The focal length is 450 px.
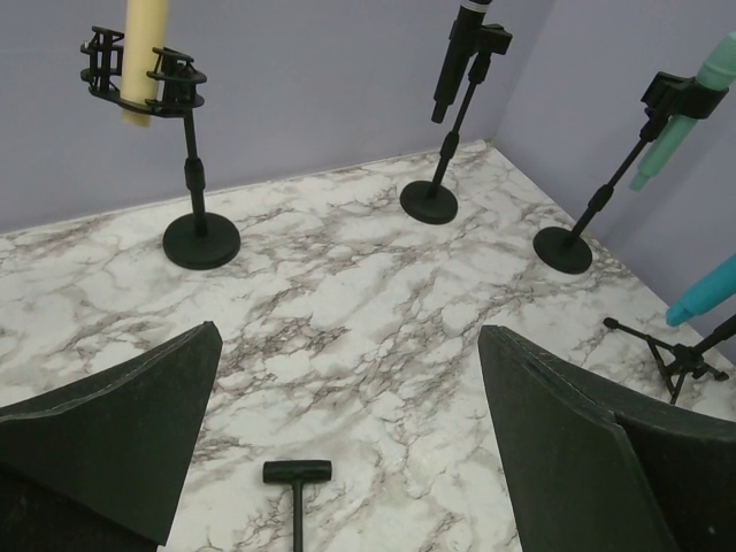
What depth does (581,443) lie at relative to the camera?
0.258 ft

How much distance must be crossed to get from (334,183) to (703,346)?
0.63 meters

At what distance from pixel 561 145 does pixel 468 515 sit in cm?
74.7

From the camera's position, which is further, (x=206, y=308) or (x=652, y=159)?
(x=652, y=159)

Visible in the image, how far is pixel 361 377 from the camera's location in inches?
22.91

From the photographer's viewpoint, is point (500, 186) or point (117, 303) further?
point (500, 186)

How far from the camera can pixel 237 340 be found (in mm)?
581

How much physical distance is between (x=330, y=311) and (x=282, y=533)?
0.29 meters

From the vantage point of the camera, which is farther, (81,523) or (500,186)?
(500,186)

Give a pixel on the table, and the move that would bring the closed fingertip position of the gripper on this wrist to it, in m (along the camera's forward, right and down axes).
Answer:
(345, 334), offset (0.470, -0.029, 0.053)

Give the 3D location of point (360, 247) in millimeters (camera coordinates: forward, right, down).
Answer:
(735, -17, -55)

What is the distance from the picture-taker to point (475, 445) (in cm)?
55.3

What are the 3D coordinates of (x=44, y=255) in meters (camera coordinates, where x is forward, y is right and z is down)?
(0.606, -0.445, -0.035)

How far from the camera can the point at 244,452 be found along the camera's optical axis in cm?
49.3

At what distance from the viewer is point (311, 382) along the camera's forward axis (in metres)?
0.56

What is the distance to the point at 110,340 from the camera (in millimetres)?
546

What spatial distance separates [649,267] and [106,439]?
3.139ft

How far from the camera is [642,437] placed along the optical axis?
0.202 ft
